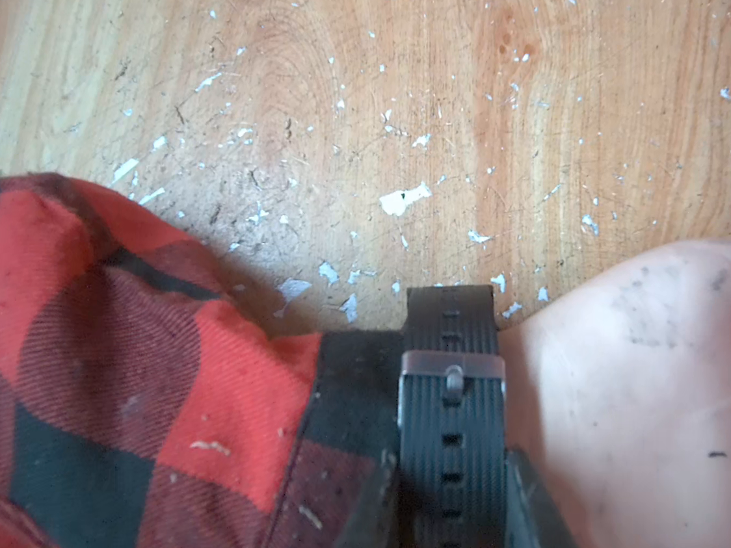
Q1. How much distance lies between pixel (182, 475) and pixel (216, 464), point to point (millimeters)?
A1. Roughly 8 mm.

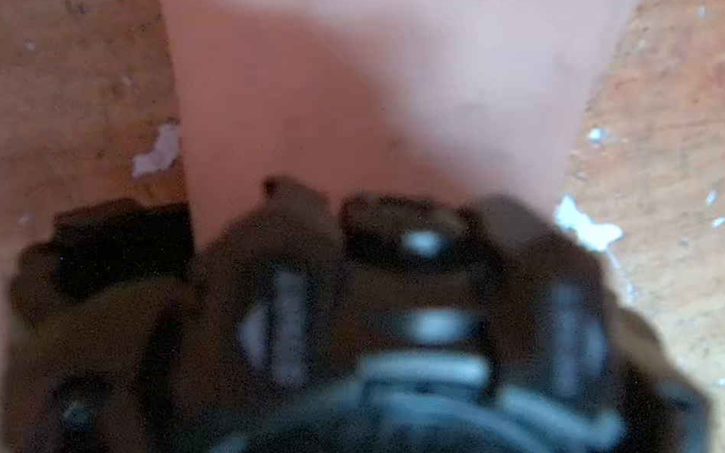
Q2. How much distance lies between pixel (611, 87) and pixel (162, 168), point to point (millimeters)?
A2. Roughly 90 mm.

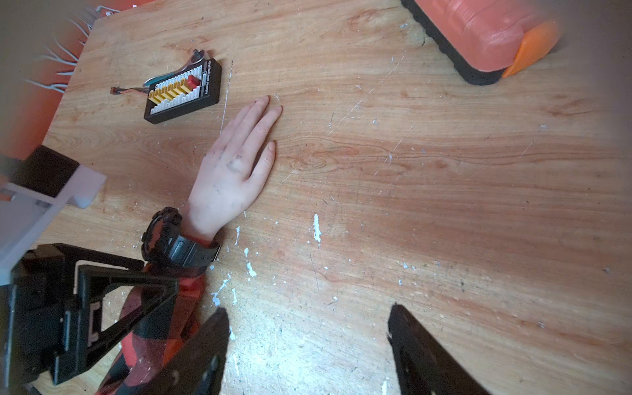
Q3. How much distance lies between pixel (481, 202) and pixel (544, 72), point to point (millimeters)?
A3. Roughly 128 mm.

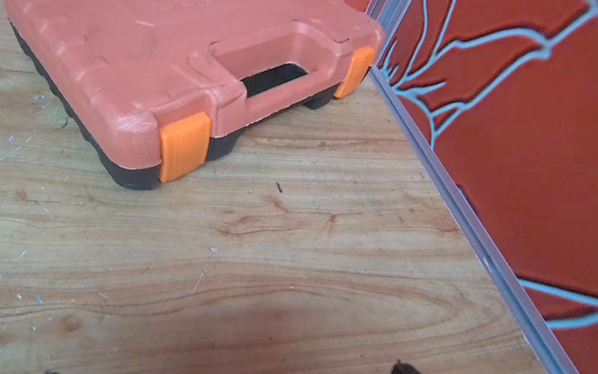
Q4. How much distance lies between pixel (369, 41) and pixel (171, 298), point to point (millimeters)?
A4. Roughly 259 mm.

